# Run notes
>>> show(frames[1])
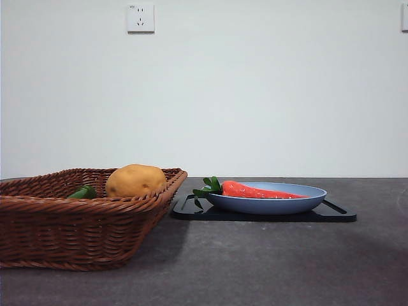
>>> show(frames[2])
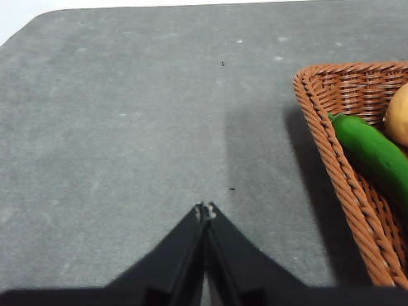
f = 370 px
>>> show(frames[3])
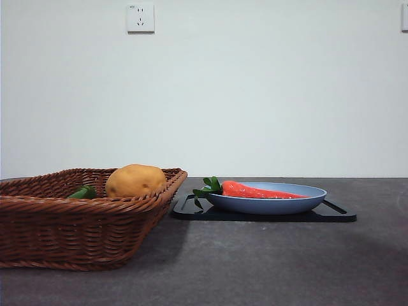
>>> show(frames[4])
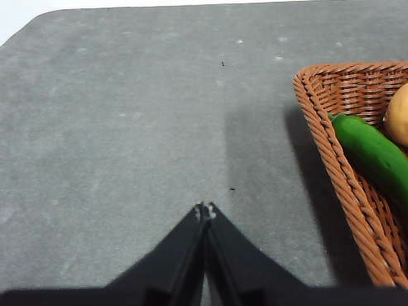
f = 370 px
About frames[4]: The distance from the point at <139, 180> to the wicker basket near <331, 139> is 15.7 cm.
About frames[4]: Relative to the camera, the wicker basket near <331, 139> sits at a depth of 25.5 cm.
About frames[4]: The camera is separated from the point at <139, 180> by 31.7 cm.
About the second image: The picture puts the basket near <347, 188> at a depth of 21.4 cm.
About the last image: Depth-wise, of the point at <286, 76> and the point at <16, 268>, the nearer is the point at <16, 268>.
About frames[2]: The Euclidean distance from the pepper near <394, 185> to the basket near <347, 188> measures 6.2 cm.
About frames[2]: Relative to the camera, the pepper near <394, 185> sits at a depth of 25.5 cm.
